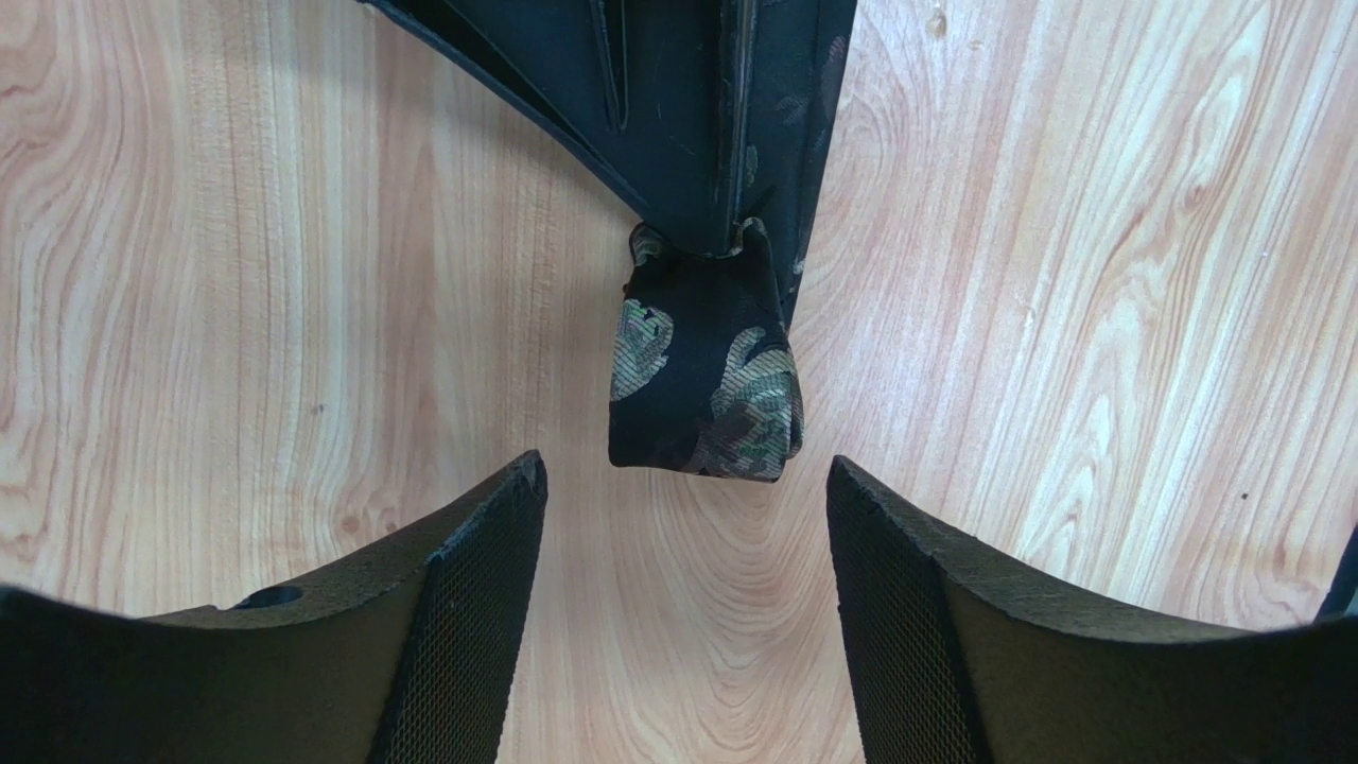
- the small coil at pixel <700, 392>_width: 34 mm
